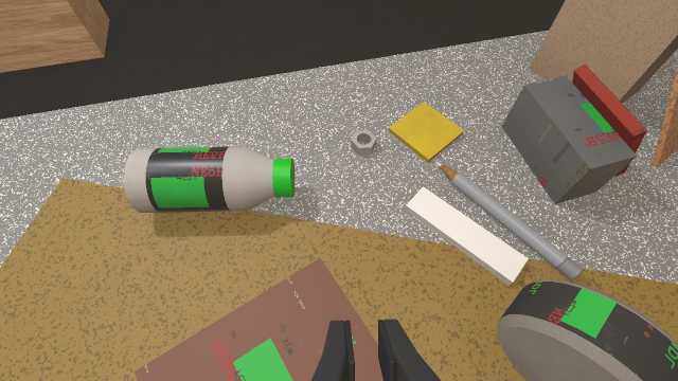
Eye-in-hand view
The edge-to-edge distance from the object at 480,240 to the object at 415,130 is 1.2 in.
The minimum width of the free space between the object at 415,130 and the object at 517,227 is 0.2 in.
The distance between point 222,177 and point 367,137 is 5.2 in.
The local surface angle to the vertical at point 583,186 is 0 degrees.
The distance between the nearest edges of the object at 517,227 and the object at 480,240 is 0.4 in.
